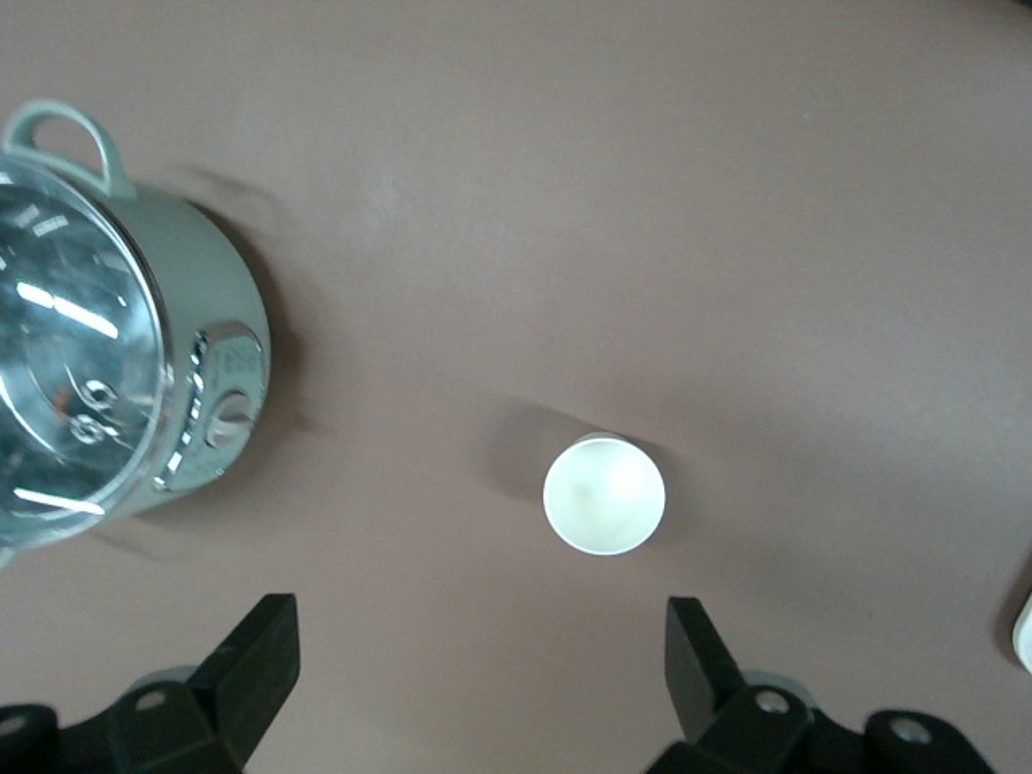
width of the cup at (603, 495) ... 7.7 centimeters
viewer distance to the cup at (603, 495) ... 42.2 centimeters
